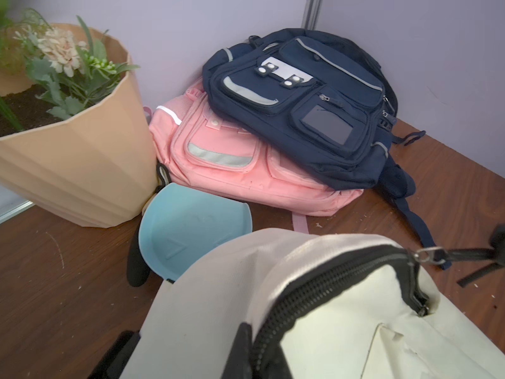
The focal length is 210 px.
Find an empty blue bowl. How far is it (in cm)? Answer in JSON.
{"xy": [186, 230], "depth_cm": 29.8}
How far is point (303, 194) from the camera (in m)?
0.332
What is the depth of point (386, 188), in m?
0.390
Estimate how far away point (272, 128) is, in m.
0.330
